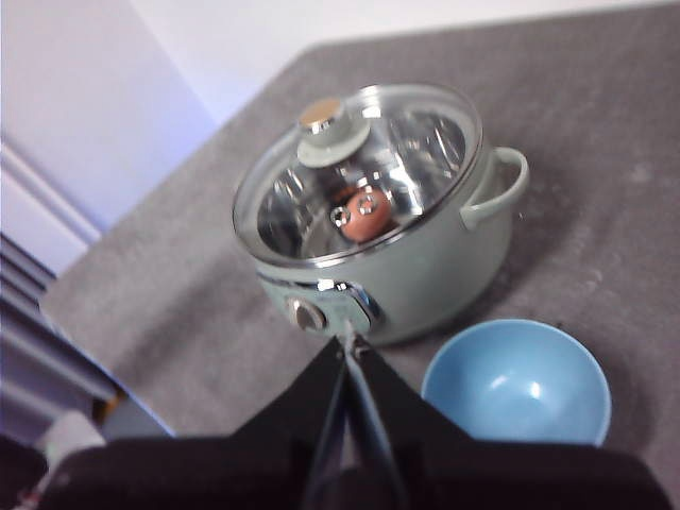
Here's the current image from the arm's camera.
To close up the space between the gripper and the egg, which way should the gripper move sideways? right
So the gripper's too far from the plate at pixel <517, 384> — which way should it move in the image, up or down? down
Horizontal direction for moving the egg to the plate at pixel <517, 384>? (left/right) right
Toward the egg, does the plate at pixel <517, 384> need to move up or down in the image? up
Would the gripper's fingertips be short of the plate at pixel <517, 384> after a 30 centimeters push forward? Answer yes or no. no
